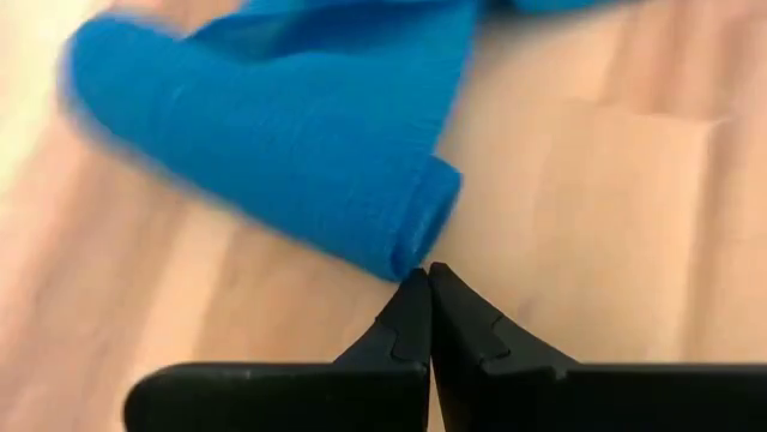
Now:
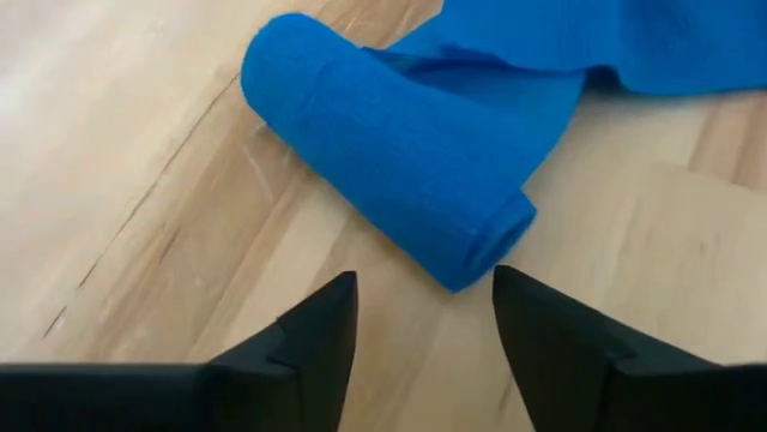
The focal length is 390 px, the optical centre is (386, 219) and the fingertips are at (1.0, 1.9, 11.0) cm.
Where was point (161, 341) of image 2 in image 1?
[58, 396]
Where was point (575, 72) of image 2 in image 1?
[464, 2]
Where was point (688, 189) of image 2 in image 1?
[604, 123]
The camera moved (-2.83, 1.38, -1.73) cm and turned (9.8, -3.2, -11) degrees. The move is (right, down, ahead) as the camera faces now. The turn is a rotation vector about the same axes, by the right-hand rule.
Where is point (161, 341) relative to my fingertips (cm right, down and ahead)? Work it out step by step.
In image 1: (58, 396)
Lens distortion: small
Without the rotation = (58, 396) rotated by (-9.8, 3.2, 11) degrees = (35, 403)
Shift in x = 35 − 161 = -126 px
Pixels from centre = 35 − 386 = -351 px
Depth = (focal length × move right − pixels from centre × move ahead) / shift = (390 × (-2.83) − (-351) × (-1.73)) / (-126) = (-1103.7 − 607.23) / (-126) = -1710.93 / (-126) = 13.6 cm
Right of the camera ≈ -8.0 cm
Down from the camera ≈ 4.3 cm
Offset = (right, down, depth) − fingertips = (-8.0, 4.3, 13.6) − (1.0, 1.9, 11.0) = (-9.0, 2.4, 2.6) cm
If I closed now, would that point be between the fingertips? no
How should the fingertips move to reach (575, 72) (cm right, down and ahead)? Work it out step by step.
In image 1: (464, 2)
Lens distortion: small
Without the rotation = (464, 2) rotated by (-9.8, 3.2, 11) degrees = (512, 99)
Shift in x = 512 − 575 = -63 px
Pixels from centre = 512 − 386 = 126 px
Depth = (focal length × move right − pixels from centre × move ahead) / shift = (390 × (-2.83) − 126 × (-1.73)) / (-63) = (-1103.7 − (-217.98)) / (-63) = -885.72 / (-63) = 14.1 cm
Right of the camera = (x − centre x) × depth / focal length = (575 − 386) × 14.1 / 390 = 6.8 cm
Down from the camera = (y − centre y) × depth / focal length = (72 − 219) × 14.1 / 390 = -5.3 cm
Offset = (right, down, depth) − fingertips = (6.8, -5.3, 14.1) − (1.0, 1.9, 11.0) = (5.8, -7.2, 3.1) cm
If I closed now, would that point be between the fingertips? no
